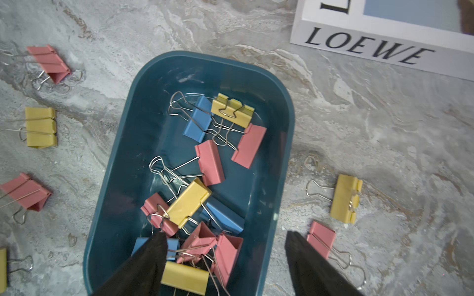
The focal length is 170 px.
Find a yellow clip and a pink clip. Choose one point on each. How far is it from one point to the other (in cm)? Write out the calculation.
Yellow clip: at (237, 113), depth ≈ 20.1 cm
Pink clip: at (249, 144), depth ≈ 20.5 cm
Difference in the image plane ≈ 3.8 cm
Depth difference = 20.5 − 20.1 = 0.4 cm
Distance = √(difference in the image plane² + depth difference²) = √(3.8² + 0.4²) = 3.8 cm
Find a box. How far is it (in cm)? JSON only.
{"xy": [417, 34], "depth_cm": 18.3}
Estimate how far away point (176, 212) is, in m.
0.186
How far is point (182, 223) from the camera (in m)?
0.190
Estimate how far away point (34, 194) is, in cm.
21.8
